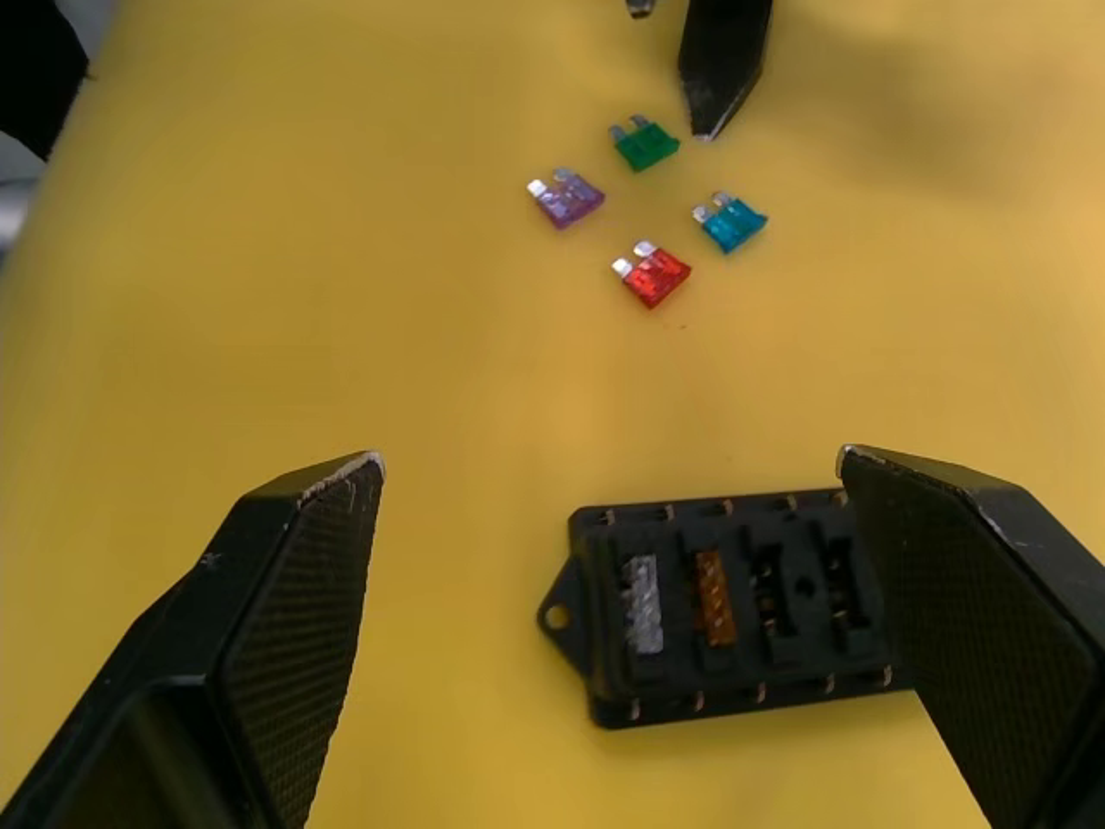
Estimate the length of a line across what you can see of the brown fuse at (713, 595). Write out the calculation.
True size ≈ 2.0 cm
Opposite edges: (705, 552), (723, 645)
Apparent size = sqrt((723 - 705)^2 + (645 - 552)^2) = 95 px
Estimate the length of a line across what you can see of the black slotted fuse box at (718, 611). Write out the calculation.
True size ≈ 4.7 cm
Opposite edges: (704, 499), (731, 712)
Apparent size = sqrt((731 - 704)^2 + (712 - 499)^2) = 215 px
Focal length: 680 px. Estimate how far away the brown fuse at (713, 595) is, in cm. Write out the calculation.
Depth = focal length * true size / apparent size = 680 * 2.0 / 95 = 14.3 cm
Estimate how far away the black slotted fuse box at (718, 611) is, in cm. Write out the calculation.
Depth = focal length * true size / apparent size = 680 * 4.7 / 215 = 14.9 cm
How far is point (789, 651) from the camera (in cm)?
14.6
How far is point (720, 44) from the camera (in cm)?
23.3
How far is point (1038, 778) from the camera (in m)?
0.062
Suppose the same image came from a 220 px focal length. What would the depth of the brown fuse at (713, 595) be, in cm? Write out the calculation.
Depth = focal length * true size / apparent size = 220 * 2.0 / 95 = 4.6 cm
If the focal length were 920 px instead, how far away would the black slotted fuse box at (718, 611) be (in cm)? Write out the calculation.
Depth = focal length * true size / apparent size = 920 * 4.7 / 215 = 20.1 cm
